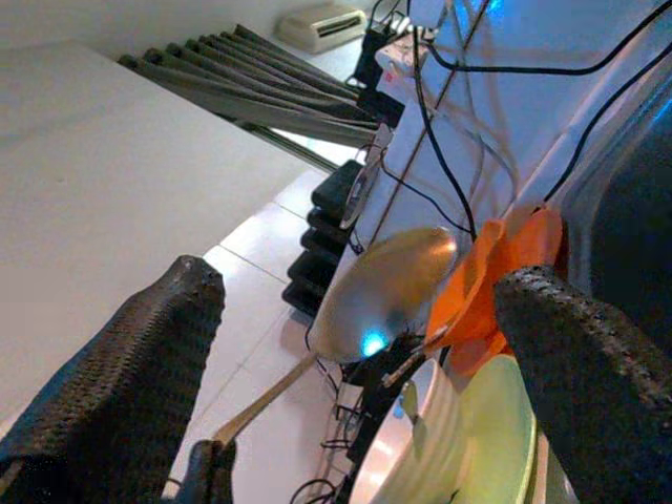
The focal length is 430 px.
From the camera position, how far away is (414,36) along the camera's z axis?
536 mm

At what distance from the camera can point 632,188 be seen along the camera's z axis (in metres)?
0.41

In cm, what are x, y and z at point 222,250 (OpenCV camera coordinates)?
(-30.6, 1.1, 113.2)

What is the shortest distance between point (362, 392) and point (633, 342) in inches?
29.69

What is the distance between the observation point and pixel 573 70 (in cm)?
42.6

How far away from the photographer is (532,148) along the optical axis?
0.56 m

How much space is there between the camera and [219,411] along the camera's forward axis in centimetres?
86.8

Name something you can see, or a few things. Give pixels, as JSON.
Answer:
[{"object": "spoon", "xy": [387, 291]}]

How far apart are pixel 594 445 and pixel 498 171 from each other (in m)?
0.57

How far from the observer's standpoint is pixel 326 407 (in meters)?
0.91

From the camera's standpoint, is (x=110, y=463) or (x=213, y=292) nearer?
(x=110, y=463)

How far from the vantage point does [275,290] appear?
3.559 feet

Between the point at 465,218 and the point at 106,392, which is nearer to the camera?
the point at 106,392

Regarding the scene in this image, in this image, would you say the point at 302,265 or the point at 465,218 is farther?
the point at 302,265

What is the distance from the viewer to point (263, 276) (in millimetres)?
1103

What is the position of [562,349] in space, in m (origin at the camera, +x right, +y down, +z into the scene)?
(0.042, 0.019, 0.078)

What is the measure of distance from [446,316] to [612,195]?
24.8cm

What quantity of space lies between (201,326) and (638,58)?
21.41 inches
